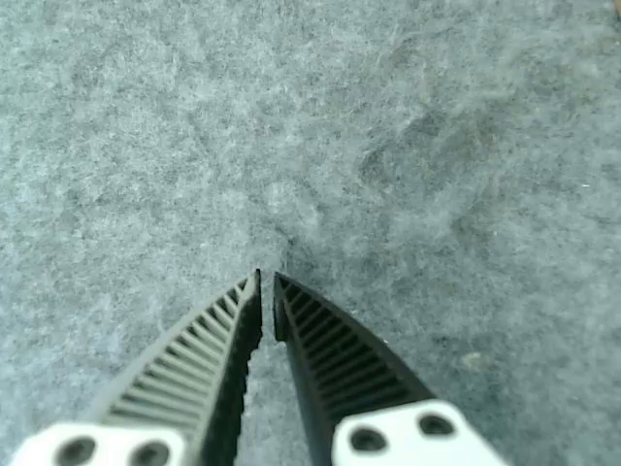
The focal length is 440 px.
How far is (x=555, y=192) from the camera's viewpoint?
0.15m

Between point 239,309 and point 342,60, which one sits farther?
point 342,60

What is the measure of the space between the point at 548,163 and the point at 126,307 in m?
0.15

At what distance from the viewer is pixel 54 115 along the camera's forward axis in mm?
160

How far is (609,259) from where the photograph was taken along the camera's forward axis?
0.474 feet

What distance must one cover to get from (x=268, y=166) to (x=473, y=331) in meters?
0.09

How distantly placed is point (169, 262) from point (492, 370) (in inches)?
4.33

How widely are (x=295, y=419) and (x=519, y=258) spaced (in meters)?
0.09

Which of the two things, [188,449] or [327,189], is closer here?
[188,449]

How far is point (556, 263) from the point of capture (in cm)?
14.4

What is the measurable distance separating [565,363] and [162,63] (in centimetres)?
17.2

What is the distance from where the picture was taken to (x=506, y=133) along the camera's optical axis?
154 mm

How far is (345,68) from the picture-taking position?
16.0 cm

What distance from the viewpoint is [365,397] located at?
0.08 m

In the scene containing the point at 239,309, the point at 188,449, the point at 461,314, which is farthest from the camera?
the point at 461,314

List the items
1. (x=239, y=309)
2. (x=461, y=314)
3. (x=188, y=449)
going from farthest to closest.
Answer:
(x=461, y=314)
(x=239, y=309)
(x=188, y=449)

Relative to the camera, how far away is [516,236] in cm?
14.6

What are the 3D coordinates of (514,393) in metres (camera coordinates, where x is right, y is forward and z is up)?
(0.064, 0.136, -0.049)

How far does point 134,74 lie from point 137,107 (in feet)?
0.04

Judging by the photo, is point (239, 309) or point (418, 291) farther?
point (418, 291)

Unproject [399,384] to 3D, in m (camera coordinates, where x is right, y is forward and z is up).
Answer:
(0.018, 0.086, -0.029)

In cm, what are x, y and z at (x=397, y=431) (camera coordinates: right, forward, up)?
(1.4, 7.2, -3.2)

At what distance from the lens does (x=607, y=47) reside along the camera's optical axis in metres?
0.16
